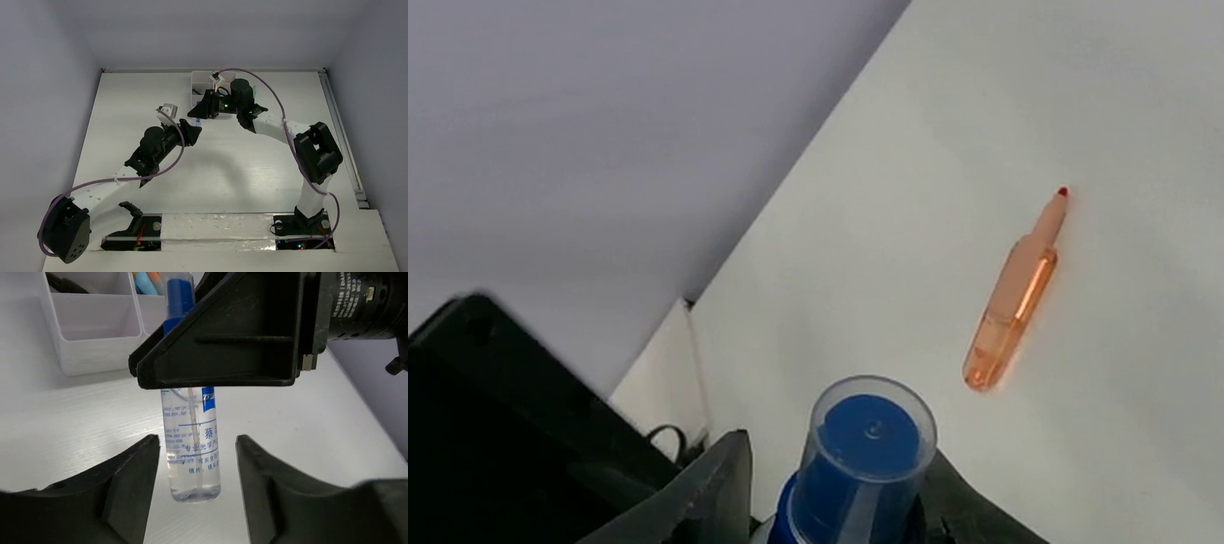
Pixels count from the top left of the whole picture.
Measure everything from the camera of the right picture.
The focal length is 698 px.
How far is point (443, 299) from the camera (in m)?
0.67
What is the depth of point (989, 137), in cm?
43.7
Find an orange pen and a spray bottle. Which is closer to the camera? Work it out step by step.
Orange pen: at (1011, 302), depth ~ 37.3 cm
Spray bottle: at (846, 508), depth ~ 10.4 cm
Compare the depths: 10.4 < 37.3
Answer: spray bottle
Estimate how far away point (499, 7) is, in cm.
50.8
